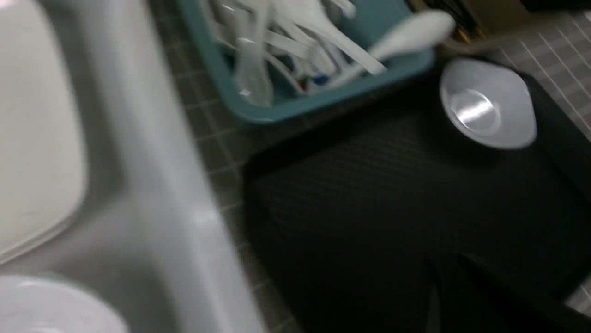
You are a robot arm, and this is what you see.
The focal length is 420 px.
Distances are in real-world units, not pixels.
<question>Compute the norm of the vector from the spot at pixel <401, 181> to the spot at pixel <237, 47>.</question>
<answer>About 22.5 cm.</answer>
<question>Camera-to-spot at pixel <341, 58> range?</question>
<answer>About 45.2 cm.</answer>
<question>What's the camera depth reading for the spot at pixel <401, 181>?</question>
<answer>About 45.3 cm.</answer>
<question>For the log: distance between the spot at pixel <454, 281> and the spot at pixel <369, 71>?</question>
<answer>About 36.2 cm.</answer>
